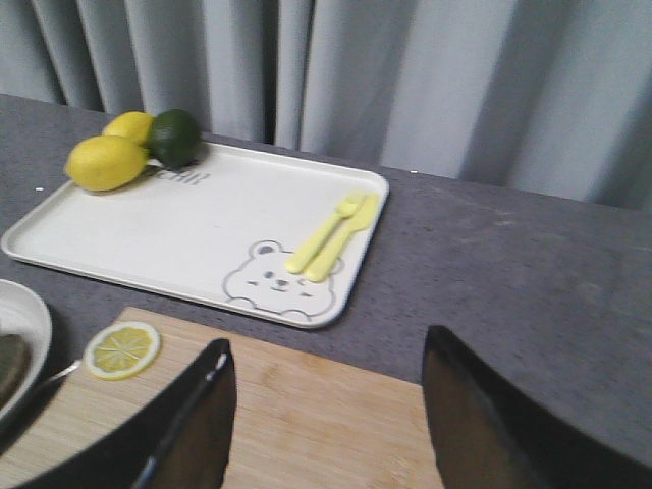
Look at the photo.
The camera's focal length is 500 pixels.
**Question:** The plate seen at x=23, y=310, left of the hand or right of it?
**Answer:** left

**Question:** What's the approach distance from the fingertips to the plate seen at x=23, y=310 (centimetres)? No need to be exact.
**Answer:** 30 cm

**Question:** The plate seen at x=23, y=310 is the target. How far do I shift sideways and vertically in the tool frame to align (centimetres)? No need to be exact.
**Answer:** 27 cm left; 15 cm down

